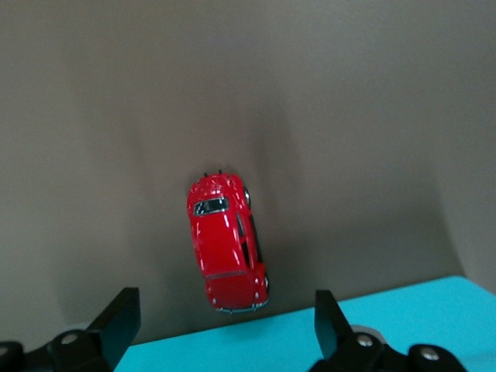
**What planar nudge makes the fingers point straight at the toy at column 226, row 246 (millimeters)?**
left: 4 / up: 18

